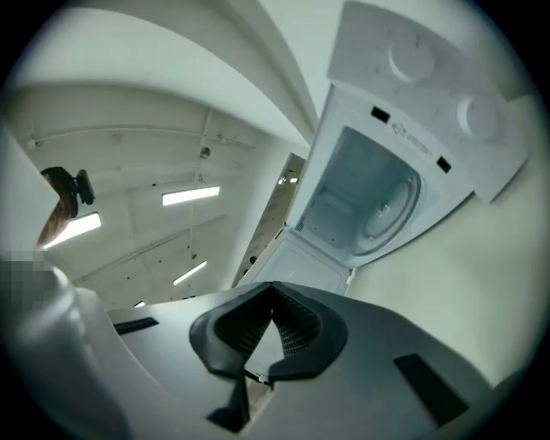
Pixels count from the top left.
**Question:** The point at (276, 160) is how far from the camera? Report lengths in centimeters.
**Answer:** ~315.0 centimeters

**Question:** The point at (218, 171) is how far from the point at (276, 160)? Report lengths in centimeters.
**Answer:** ~147.3 centimeters

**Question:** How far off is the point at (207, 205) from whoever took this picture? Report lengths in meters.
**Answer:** ~3.442 meters

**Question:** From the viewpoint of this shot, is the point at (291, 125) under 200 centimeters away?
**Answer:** yes

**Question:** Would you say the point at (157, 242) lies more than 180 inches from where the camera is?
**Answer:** no

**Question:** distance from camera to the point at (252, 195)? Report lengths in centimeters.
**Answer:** ~378.7 centimeters

